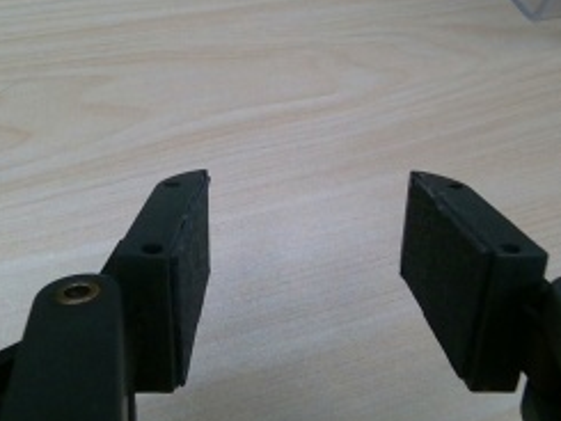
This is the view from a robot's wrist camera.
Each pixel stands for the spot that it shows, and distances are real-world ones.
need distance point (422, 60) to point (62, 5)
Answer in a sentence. It's about 15.4 cm.
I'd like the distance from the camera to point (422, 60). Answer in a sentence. I'd say 20.9 cm.
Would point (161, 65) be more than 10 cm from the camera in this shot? yes
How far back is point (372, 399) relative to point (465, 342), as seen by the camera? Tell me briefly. Approximately 5.0 cm.
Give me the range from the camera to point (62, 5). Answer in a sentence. It's roughly 21.0 cm from the lens.
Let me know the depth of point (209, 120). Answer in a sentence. I'd estimate 18.2 cm.
